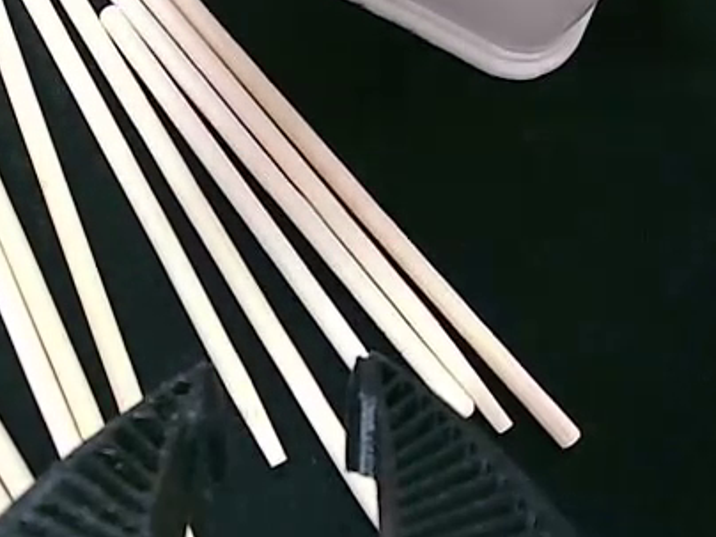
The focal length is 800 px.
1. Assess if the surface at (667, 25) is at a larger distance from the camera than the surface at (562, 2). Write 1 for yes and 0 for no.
1
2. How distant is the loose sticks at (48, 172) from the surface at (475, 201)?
10.0 centimetres
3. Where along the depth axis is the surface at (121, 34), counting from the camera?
18.6 centimetres
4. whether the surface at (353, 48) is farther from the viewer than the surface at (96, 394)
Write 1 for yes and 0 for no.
1
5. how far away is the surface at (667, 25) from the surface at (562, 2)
5.1 centimetres
